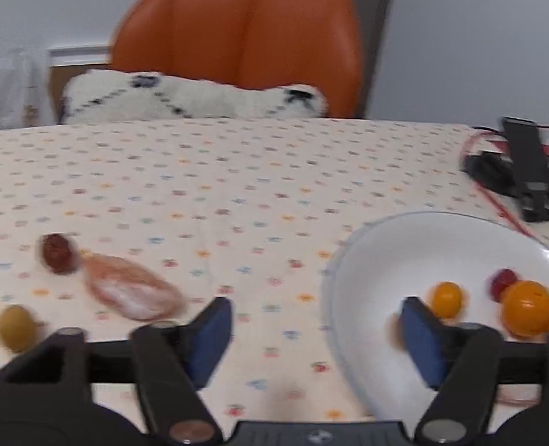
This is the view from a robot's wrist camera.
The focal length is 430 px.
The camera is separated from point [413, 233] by 29 centimeters.
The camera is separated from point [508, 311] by 25 centimeters.
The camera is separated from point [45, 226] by 31 centimeters.
